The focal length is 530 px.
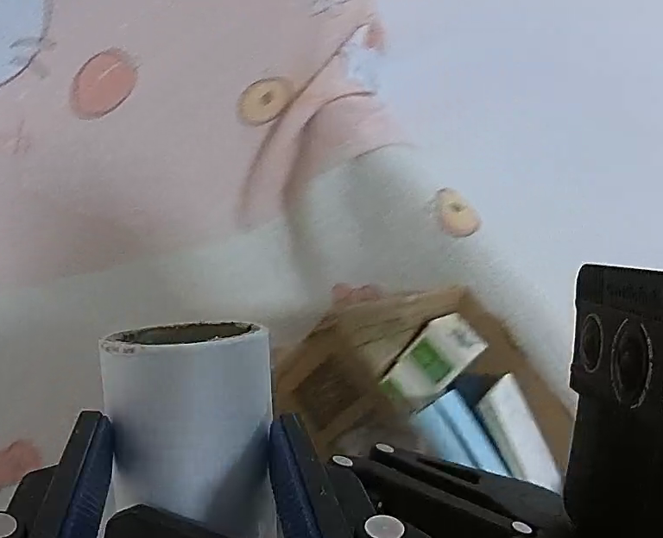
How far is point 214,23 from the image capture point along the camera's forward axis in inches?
19.69

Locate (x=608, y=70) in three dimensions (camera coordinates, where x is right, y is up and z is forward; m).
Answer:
(0.379, 0.255, 0.596)

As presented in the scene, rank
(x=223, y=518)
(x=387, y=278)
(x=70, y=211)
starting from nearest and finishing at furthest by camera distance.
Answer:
(x=223, y=518) < (x=70, y=211) < (x=387, y=278)

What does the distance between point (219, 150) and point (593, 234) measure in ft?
1.535

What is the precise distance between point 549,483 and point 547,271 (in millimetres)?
234

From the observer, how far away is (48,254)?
428 mm

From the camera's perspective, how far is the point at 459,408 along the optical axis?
0.437 metres

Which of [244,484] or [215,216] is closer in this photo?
[244,484]

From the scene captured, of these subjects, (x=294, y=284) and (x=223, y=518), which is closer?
(x=223, y=518)

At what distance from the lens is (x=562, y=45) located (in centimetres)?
61.7

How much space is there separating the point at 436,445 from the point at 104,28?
18.03 inches

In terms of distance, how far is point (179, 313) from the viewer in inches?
19.98

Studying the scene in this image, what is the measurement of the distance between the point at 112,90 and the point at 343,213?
0.926 ft

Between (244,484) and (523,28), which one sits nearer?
(244,484)

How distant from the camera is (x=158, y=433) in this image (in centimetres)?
10.3

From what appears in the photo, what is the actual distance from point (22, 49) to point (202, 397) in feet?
1.259

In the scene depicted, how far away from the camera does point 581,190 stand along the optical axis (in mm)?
615

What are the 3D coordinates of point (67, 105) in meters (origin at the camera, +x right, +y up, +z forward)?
(-0.225, 0.149, 0.410)

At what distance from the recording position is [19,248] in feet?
1.319

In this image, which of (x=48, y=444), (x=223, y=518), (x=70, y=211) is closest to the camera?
(x=223, y=518)

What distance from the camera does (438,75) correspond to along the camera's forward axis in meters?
0.686

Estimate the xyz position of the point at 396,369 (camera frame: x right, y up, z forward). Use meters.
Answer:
(0.060, -0.088, 0.467)

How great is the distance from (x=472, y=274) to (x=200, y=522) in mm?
468
